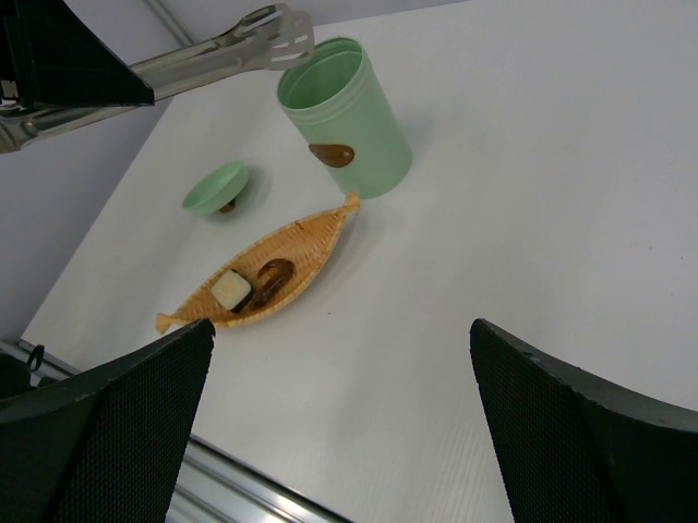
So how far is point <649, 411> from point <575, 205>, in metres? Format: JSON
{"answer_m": 0.405}
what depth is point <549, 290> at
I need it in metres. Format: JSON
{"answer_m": 0.400}
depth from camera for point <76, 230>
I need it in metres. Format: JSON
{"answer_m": 0.840}
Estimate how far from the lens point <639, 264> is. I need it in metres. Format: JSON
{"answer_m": 0.378}
